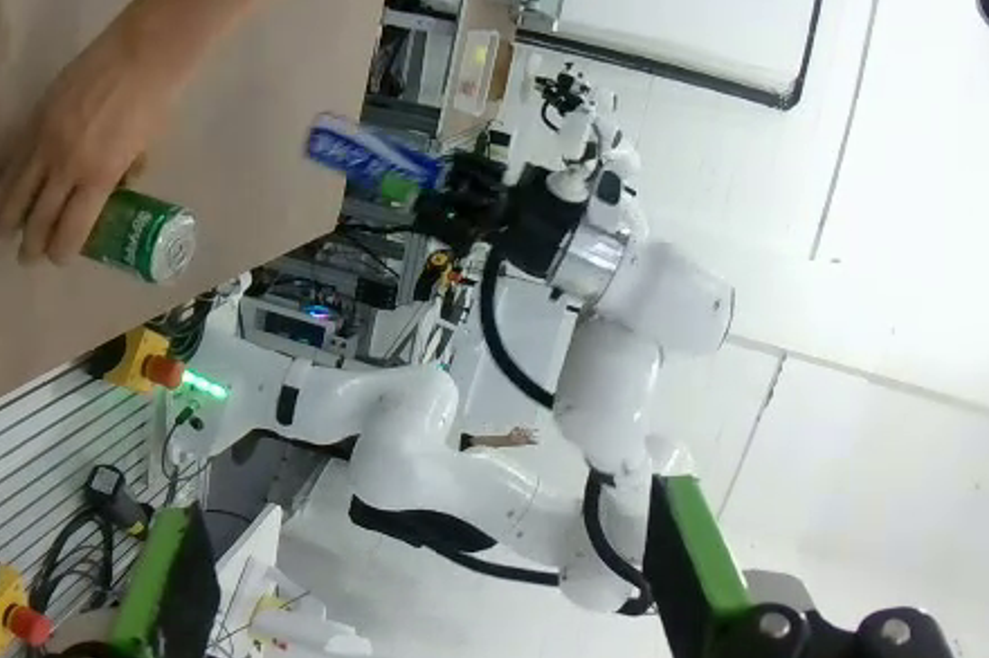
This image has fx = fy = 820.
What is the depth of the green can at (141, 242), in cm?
57.2
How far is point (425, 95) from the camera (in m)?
3.855
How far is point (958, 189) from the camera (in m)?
3.797
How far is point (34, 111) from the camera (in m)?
0.520
